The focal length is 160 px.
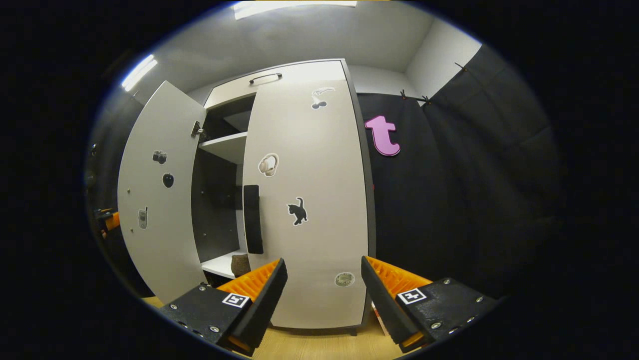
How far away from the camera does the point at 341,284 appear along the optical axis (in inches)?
10.86

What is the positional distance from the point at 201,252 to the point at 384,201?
0.77 metres

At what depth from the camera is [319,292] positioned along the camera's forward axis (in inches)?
10.82

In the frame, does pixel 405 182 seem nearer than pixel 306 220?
No

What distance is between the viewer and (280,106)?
1.185 feet

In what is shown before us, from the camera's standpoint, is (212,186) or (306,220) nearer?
(306,220)

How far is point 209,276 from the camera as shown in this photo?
0.36 metres

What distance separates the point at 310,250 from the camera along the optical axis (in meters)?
0.29

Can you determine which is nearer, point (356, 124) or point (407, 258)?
point (356, 124)

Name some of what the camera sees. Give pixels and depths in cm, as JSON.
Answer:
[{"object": "brown shoe", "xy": [240, 264], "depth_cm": 34.5}, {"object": "white shoe cabinet", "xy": [294, 75], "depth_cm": 39.5}, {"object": "black handle", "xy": [252, 217], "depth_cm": 28.6}]

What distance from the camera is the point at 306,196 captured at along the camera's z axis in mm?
314

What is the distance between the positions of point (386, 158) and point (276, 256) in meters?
0.66

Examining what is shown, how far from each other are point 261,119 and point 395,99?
0.85 m

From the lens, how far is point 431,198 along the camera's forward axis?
651mm

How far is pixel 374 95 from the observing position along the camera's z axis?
2.576 ft

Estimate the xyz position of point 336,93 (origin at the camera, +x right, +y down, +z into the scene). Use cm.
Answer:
(4.2, -27.0, 35.7)

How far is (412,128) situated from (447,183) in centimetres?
39.2

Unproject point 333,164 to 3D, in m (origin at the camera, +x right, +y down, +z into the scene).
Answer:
(0.027, -0.046, 0.322)
